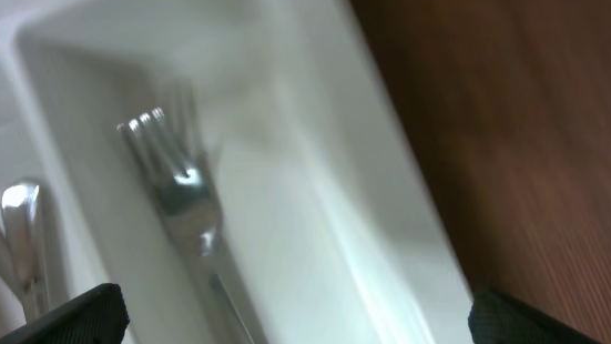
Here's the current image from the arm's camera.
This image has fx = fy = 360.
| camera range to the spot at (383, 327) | 17 cm |
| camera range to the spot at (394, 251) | 13 cm |
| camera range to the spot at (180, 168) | 17 cm |
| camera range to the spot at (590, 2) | 19 cm |
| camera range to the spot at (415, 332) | 13 cm |
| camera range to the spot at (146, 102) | 17 cm |
